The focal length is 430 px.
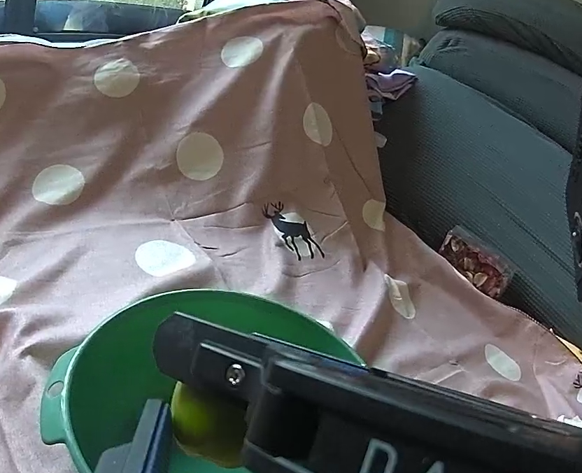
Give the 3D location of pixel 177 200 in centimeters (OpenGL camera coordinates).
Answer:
(-14.8, 5.0, -55.3)

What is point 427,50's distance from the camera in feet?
3.178

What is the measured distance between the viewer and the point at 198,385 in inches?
3.98

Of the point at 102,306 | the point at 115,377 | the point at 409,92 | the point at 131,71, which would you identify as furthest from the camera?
the point at 409,92

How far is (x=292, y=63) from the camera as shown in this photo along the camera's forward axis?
625 millimetres

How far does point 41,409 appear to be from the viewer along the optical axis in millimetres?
192

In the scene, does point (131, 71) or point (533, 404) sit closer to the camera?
point (533, 404)

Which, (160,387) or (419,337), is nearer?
(160,387)

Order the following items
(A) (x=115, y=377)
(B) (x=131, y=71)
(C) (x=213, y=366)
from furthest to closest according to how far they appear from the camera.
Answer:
1. (B) (x=131, y=71)
2. (A) (x=115, y=377)
3. (C) (x=213, y=366)

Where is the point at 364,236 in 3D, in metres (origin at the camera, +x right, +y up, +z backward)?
(0.115, 0.002, -0.666)

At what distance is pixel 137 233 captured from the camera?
48.3 centimetres

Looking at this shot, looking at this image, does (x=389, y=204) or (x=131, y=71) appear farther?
(x=389, y=204)

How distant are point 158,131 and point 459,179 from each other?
19.76 inches

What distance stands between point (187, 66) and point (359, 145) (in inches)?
11.88

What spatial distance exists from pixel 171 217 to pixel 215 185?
3.15 inches

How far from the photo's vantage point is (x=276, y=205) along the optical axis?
609mm

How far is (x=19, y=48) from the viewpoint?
1.599 ft

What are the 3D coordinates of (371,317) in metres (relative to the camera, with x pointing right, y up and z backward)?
(0.092, -0.089, -0.474)

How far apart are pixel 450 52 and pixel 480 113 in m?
0.227

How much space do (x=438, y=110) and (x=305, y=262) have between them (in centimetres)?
47.0

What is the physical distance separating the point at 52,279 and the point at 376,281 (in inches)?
15.60

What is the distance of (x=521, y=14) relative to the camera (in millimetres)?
789

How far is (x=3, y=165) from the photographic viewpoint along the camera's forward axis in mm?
445
